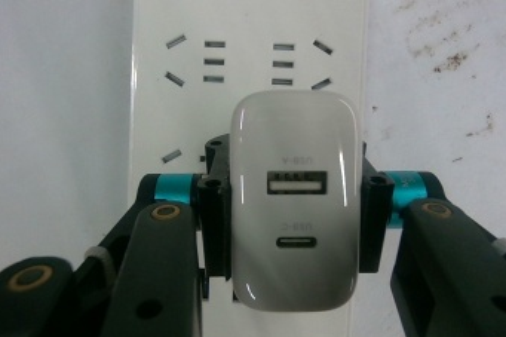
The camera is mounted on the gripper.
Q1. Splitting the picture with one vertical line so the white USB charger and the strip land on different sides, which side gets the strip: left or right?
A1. left

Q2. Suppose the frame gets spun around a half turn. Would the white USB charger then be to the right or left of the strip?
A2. left

